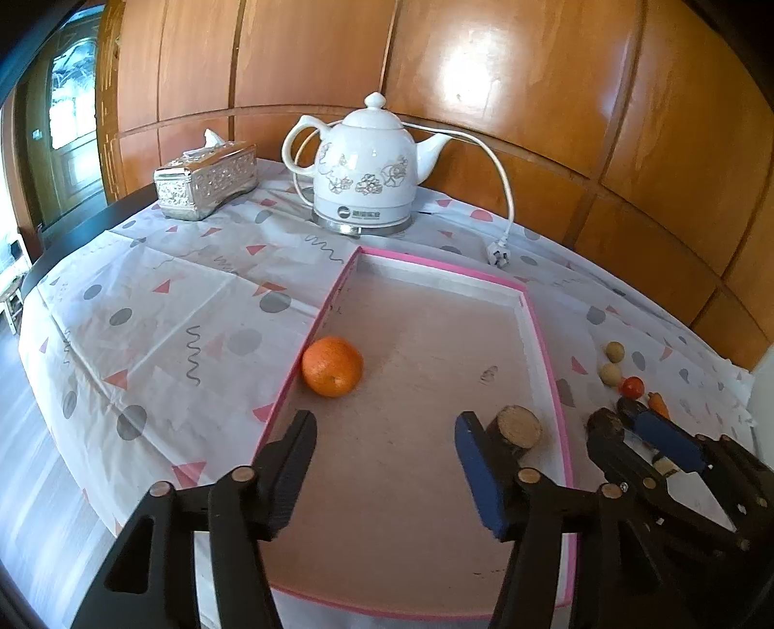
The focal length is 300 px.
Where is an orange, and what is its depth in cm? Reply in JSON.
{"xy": [332, 366], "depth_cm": 18.2}
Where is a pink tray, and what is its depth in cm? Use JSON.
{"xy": [385, 533], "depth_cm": 14.2}
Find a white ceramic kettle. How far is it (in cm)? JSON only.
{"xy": [369, 167], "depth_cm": 32.2}
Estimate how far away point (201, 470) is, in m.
0.15
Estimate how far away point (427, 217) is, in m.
0.46
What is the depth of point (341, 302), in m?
0.27
